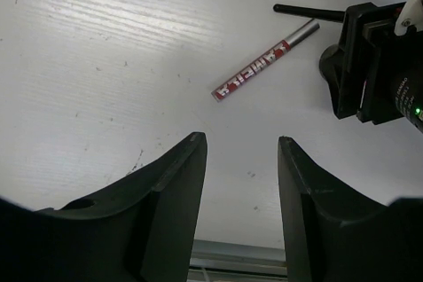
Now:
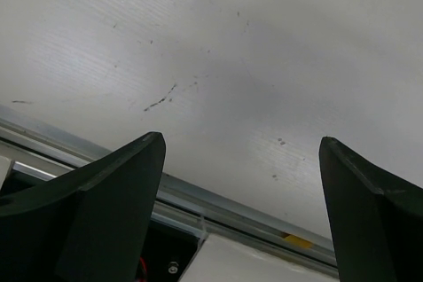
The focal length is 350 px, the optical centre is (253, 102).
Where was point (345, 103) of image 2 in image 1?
[295, 123]
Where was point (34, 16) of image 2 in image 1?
[4, 126]
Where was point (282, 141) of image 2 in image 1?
[252, 173]
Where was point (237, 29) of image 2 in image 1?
[181, 88]
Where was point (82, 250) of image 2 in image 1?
on the gripper
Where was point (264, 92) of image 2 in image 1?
[222, 134]
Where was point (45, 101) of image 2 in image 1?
[30, 199]
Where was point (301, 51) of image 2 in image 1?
[242, 91]
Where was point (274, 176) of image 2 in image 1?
[256, 208]
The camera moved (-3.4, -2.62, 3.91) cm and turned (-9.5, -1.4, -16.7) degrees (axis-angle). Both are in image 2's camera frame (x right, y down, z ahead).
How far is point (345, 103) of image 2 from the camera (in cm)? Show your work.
Match in image 1: (295, 123)
Lens distortion: small
With the camera's turn undone = (295, 123) rotated by (9.5, 1.4, 16.7) degrees = (304, 78)
Disparity in x = 304 - 345 = -41 px
Pixels from centre = 304 - 253 = 51 px
Depth = (focal length × move right - pixels from centre × move ahead) / disparity = (350 × (-3.4) - 51 × 3.91) / (-41) = (-1190 - 199.41) / (-41) = -1389.41 / (-41) = 33.9 cm
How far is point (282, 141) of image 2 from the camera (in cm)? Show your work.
Match in image 1: (252, 173)
Lens distortion: small
With the camera's turn undone = (252, 173) rotated by (9.5, 1.4, 16.7) degrees = (249, 113)
Disparity in x = 249 - 282 = -33 px
Pixels from centre = 249 - 253 = -4 px
Depth = (focal length × move right - pixels from centre × move ahead) / disparity = (350 × (-3.4) - (-4) × 3.91) / (-33) = (-1190 - (-15.64)) / (-33) = -1174.36 / (-33) = 35.6 cm
